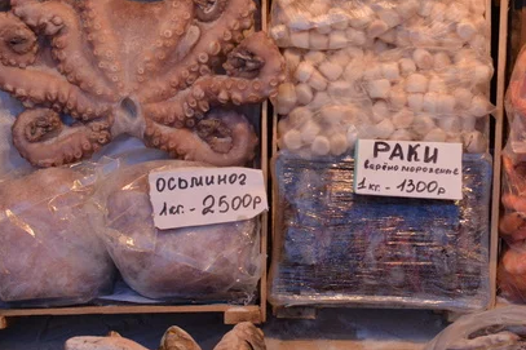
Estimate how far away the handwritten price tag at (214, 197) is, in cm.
211.5
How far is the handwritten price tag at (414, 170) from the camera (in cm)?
215.8
